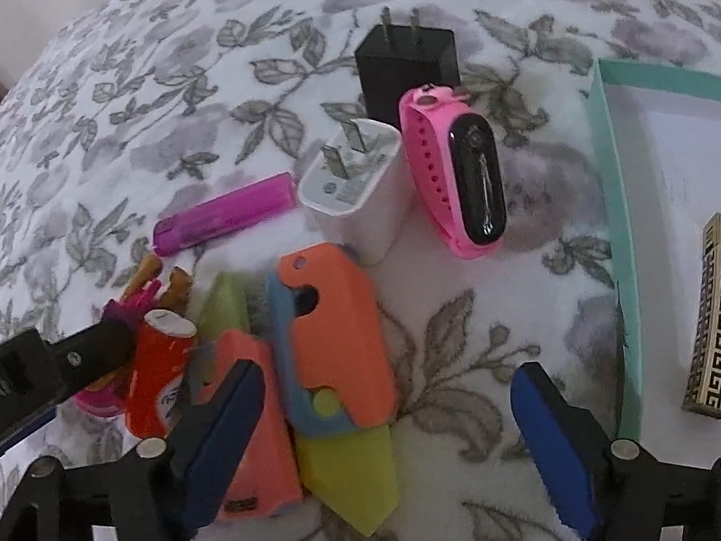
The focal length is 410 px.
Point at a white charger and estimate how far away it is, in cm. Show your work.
Position in the image: (356, 189)
Opposite edges: (327, 238), (401, 135)
Size in pixels = sqrt((401 - 327)^2 + (238 - 135)^2) = 127 px
True size ≈ 4.7 cm
Distance from the camera = focal length * true size / size in pixels = 410 * 4.7 / 127 = 15.2 cm
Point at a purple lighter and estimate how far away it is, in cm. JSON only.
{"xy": [244, 207], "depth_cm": 18.9}
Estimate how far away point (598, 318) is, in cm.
14.4
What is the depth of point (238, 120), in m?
0.229
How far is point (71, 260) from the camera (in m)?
0.216
